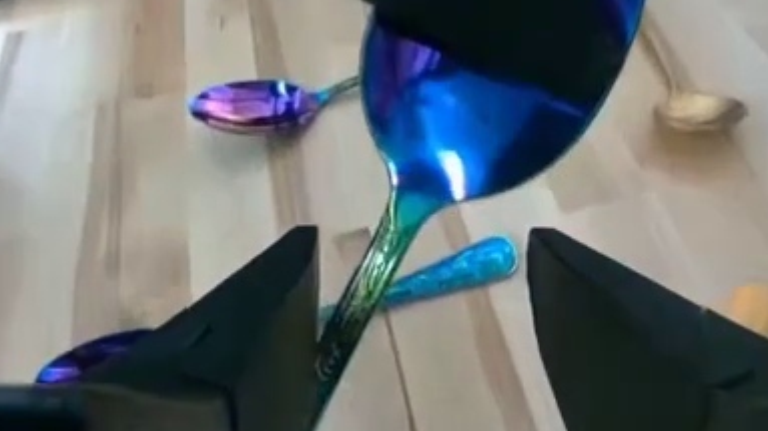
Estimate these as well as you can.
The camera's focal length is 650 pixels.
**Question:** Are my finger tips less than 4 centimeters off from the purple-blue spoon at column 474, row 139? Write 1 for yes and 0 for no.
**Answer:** 1

